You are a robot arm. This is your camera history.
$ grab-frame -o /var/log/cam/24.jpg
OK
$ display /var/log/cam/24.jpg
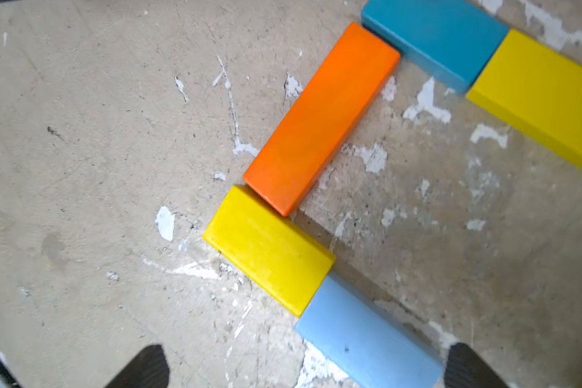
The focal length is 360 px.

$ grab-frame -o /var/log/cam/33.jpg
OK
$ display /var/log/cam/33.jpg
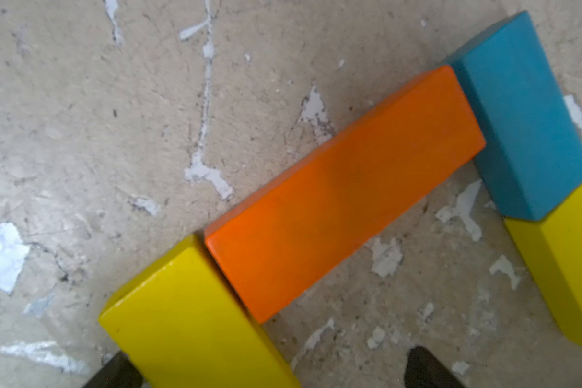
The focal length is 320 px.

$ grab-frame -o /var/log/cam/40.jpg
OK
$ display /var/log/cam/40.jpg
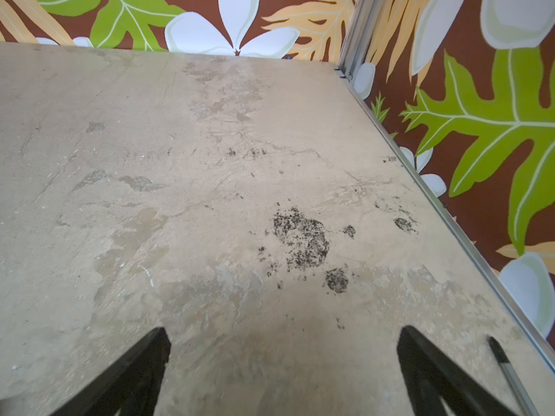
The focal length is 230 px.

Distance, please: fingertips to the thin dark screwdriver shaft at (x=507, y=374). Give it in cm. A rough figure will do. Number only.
18
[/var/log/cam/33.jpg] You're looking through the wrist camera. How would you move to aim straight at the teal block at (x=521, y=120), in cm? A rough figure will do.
right 8 and up 6
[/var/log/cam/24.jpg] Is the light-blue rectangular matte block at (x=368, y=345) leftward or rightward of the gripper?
right
